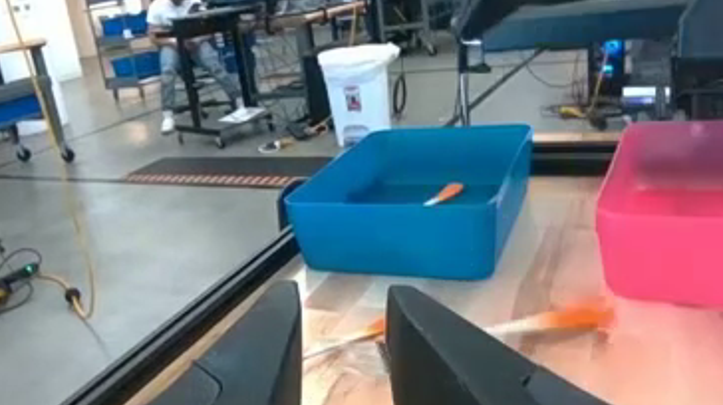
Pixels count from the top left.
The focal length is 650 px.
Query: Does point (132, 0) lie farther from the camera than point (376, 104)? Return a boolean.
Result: true
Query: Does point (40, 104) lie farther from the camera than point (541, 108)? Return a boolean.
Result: true
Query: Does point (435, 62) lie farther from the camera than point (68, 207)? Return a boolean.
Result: true
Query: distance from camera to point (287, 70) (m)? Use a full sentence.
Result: From the lens, point (287, 70) is about 5.53m away.
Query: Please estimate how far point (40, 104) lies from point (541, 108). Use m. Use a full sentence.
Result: The distance separating point (40, 104) and point (541, 108) is roughly 3.74m.
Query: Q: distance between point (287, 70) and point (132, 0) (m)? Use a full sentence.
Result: The direct distance between point (287, 70) and point (132, 0) works out to 1.54m.
